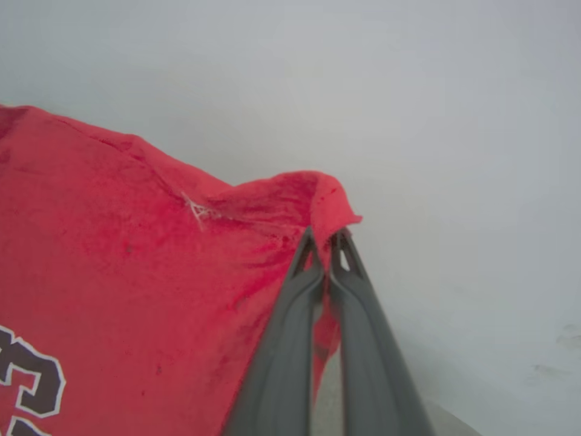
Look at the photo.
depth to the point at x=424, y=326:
19.4 in.
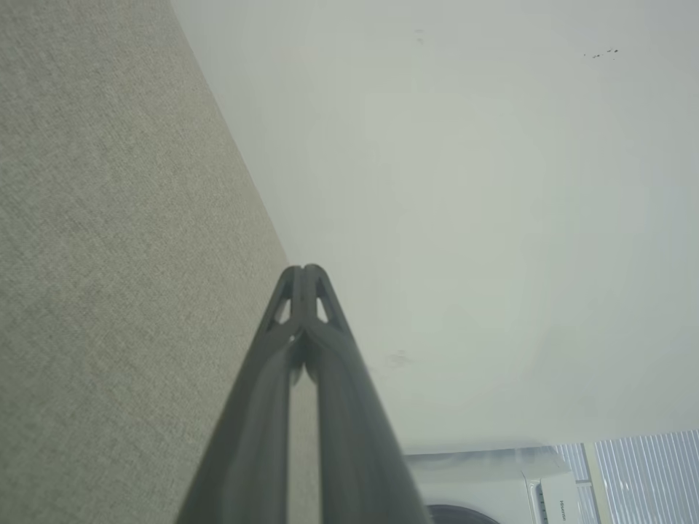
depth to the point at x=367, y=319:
34.5 in.
